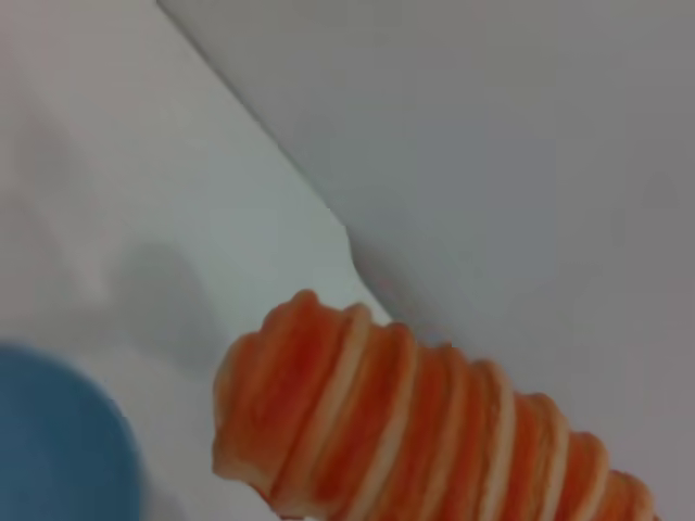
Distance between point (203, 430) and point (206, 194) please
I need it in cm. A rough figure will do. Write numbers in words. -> Nineteen centimetres
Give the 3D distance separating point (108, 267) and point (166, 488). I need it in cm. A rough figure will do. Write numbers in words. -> Fifteen centimetres
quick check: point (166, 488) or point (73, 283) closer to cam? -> Point (166, 488)
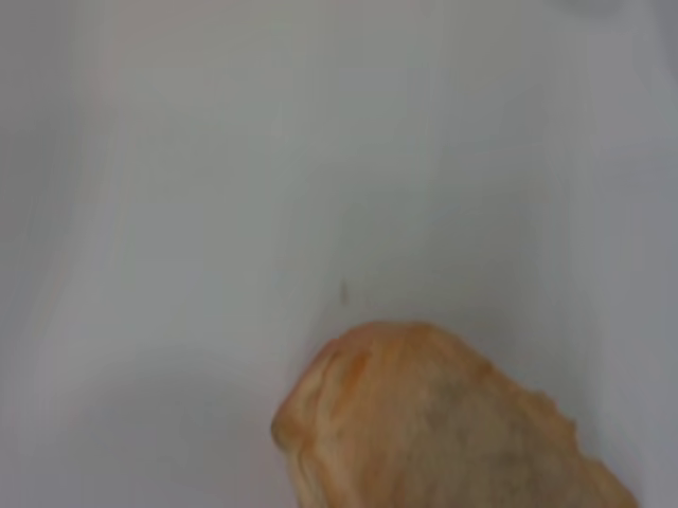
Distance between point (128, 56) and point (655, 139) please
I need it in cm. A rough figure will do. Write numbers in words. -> Twenty-one centimetres
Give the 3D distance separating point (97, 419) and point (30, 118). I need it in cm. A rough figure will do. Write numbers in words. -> Nine centimetres
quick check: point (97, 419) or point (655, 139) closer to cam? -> Point (97, 419)
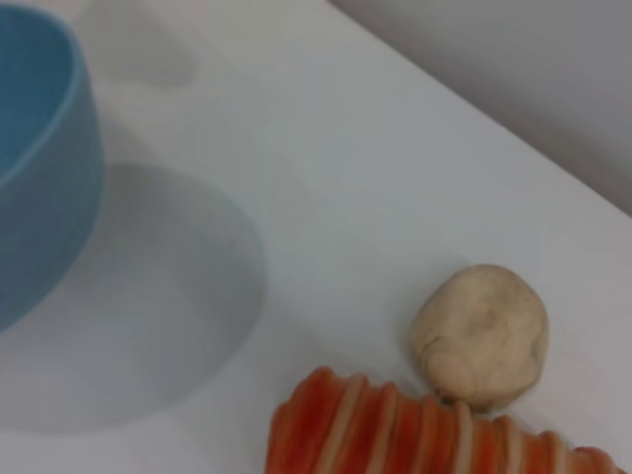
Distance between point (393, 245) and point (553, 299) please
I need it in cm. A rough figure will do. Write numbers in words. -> Eight centimetres
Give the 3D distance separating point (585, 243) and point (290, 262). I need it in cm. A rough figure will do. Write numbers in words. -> Sixteen centimetres
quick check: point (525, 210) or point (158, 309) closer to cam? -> Point (158, 309)
